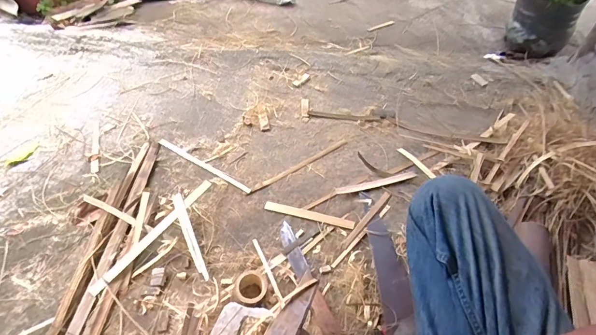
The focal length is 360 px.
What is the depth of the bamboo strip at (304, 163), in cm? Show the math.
Endpoints: (250, 191), (347, 140)
True span ≈ 31.1 cm
Apparent span = sqrt((347 - 250)^2 + (191 - 140)^2) = 110 px
Depth = focal length * true span / apparent span = 360 * 31.1 / 110 = 101.8 cm
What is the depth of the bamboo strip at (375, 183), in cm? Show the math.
Endpoints: (335, 192), (417, 174)
True span ≈ 22.6 cm
Apparent span = sqrt((417 - 335)^2 + (192 - 174)^2) = 84 px
Depth = focal length * true span / apparent span = 360 * 22.6 / 84 = 96.9 cm
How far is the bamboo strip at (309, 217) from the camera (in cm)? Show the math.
Endpoints: (265, 204), (354, 225)
True span ≈ 23.4 cm
Apparent span = sqrt((354 - 265)^2 + (225 - 204)^2) = 91 px
Depth = focal length * true span / apparent span = 360 * 23.4 / 91 = 92.6 cm
